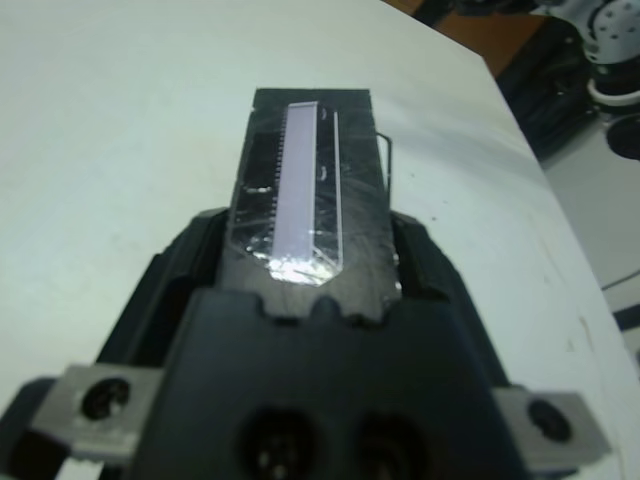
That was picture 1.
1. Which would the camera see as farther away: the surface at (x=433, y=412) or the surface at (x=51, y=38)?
the surface at (x=51, y=38)
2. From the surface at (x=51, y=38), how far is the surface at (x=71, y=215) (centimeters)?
16.6 cm
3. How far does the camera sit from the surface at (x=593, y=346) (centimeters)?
19.2 cm
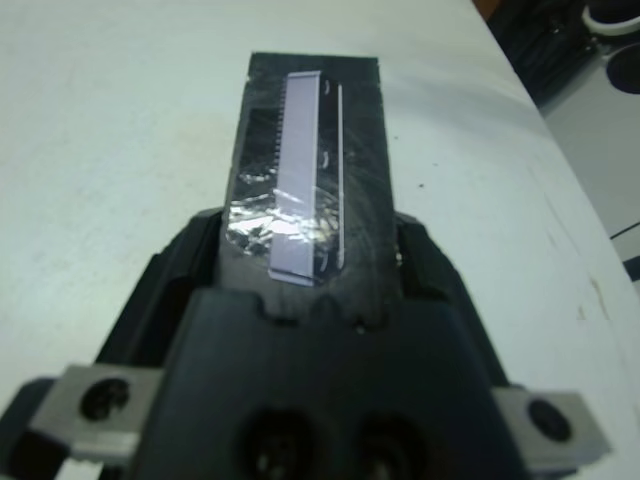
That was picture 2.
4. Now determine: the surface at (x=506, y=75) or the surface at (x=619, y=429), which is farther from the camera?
the surface at (x=506, y=75)
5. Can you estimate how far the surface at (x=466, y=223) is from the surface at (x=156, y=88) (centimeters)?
20.9 cm
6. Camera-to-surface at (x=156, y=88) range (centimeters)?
17.7 cm
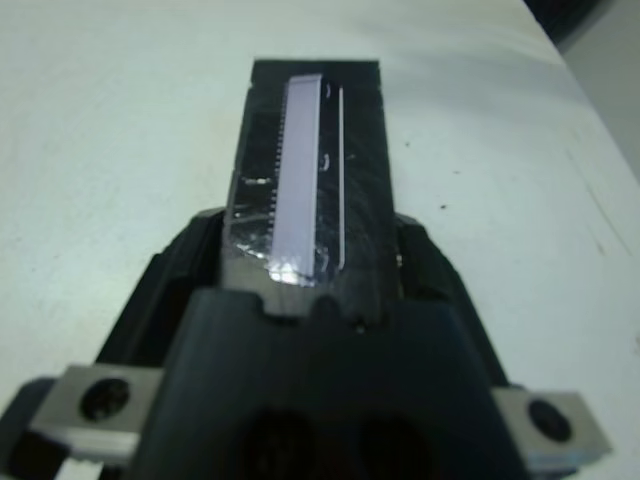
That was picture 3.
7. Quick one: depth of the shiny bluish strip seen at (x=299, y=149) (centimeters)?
11.0 cm
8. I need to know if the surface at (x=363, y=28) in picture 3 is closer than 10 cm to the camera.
no
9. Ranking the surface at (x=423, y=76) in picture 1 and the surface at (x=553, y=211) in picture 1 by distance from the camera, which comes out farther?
the surface at (x=423, y=76) in picture 1
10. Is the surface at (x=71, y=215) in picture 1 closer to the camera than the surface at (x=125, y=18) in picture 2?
yes
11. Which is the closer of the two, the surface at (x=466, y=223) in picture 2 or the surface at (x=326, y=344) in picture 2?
the surface at (x=326, y=344) in picture 2
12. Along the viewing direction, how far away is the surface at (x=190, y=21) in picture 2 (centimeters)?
23.3 cm
